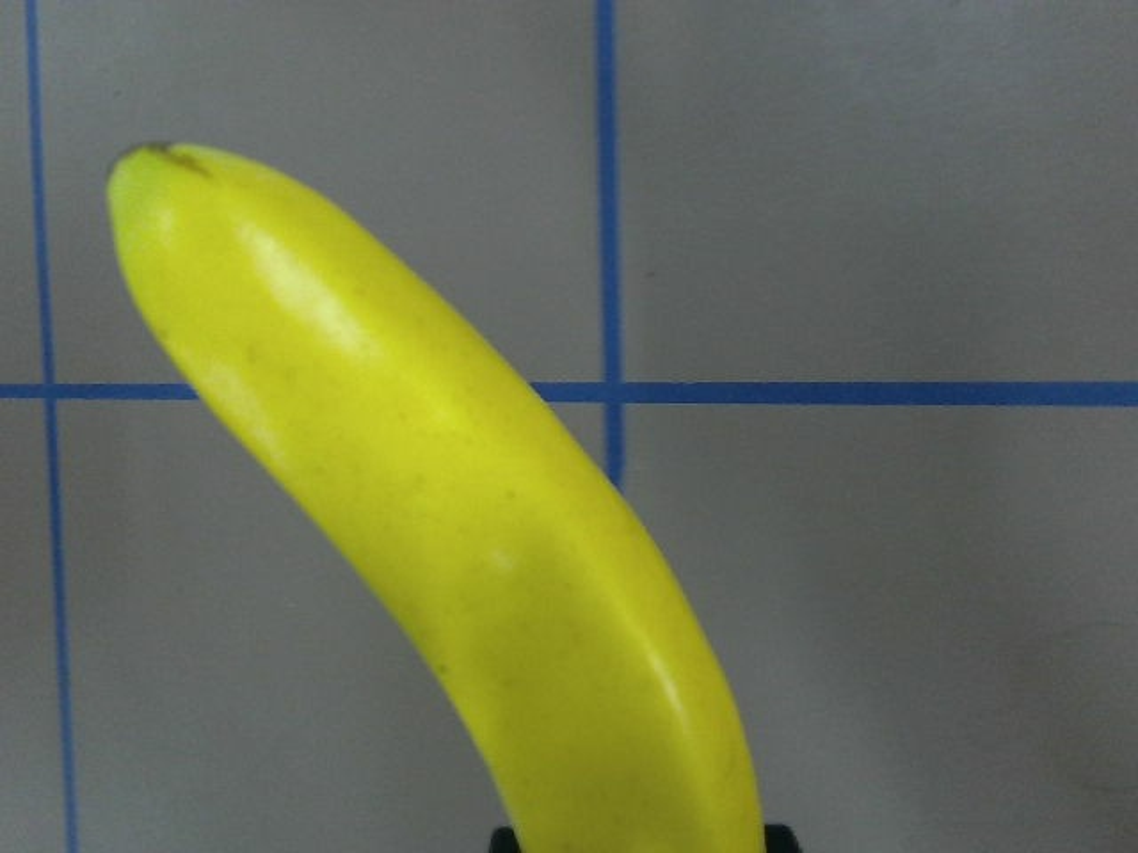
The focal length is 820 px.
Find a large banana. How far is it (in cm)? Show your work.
Location: (552, 621)
Edges: (355, 565), (557, 420)
Size in pixels = √((557 - 355)² + (565 - 420)²) = 249 px
Real size ≈ 4.0 cm
Depth = focal length × real size / size in pixels = 820 × 4.0 / 249 = 13.2 cm
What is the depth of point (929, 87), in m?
0.346
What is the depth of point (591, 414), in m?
0.409
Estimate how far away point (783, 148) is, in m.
0.369
